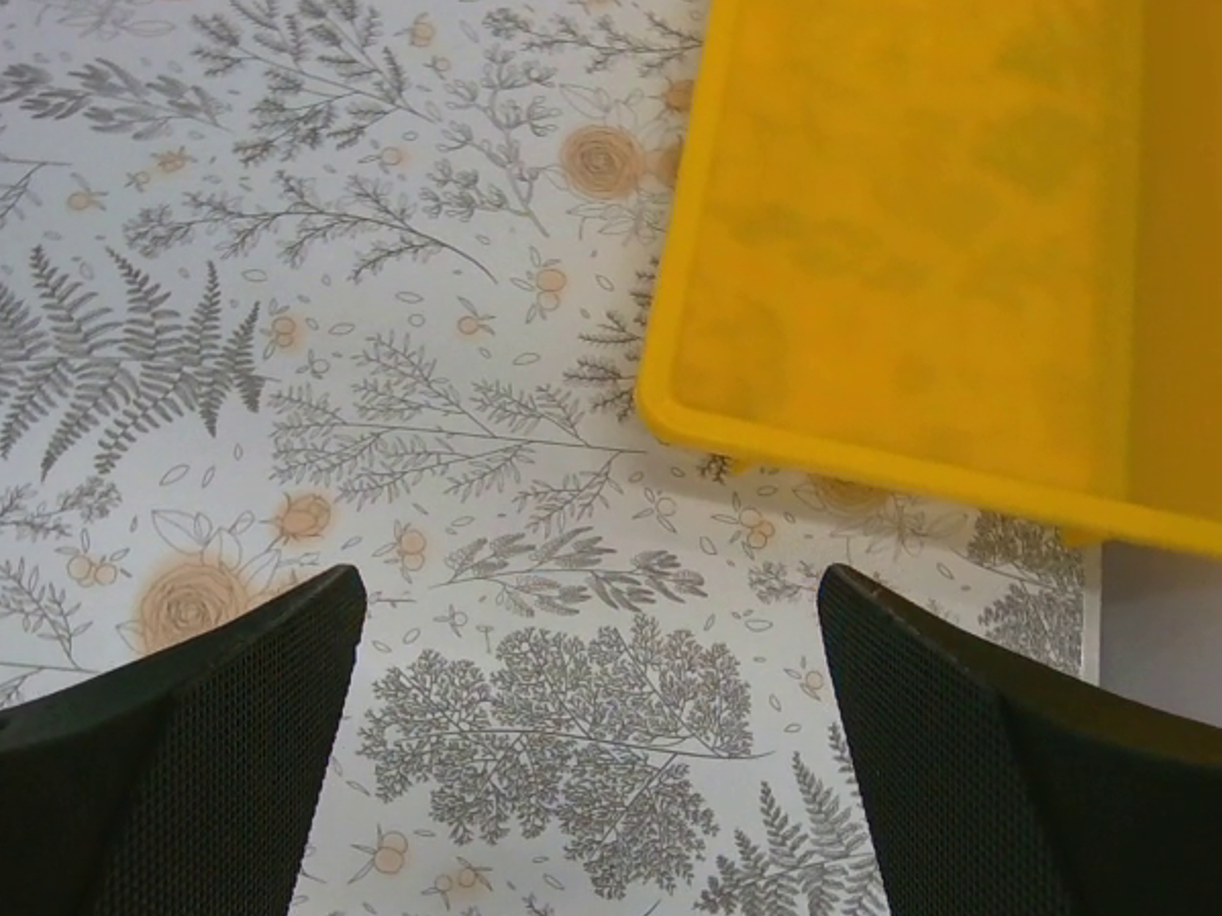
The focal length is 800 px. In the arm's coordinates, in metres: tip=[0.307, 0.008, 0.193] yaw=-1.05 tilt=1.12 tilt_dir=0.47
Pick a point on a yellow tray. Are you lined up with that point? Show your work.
Yellow tray: at (951, 278)
Going straight down, the gripper lands at: (551, 638)
Offset right in the image ~ 0.186 m
Offset up in the image ~ 0.168 m
Image right, in the arm's axes = (cos(yaw), sin(yaw)) = (cos(-1.05), sin(-1.05)) = (0.498, -0.867)
Image up, in the arm's axes = (-sin(yaw), cos(yaw)) = (0.867, 0.498)
Move = offset right * image right + offset up * image up = 0.186 * (0.498, -0.867) + 0.168 * (0.867, 0.498) = (0.238, -0.078) m
New position = tip + move = (0.307, 0.008) + (0.238, -0.078) = (0.545, -0.070) m
Length of the move = sqrt(0.238**2 + (-0.078)**2) = 0.250 m
Lined up (within 0.02 m)? 0.250 >= 0.02, so no
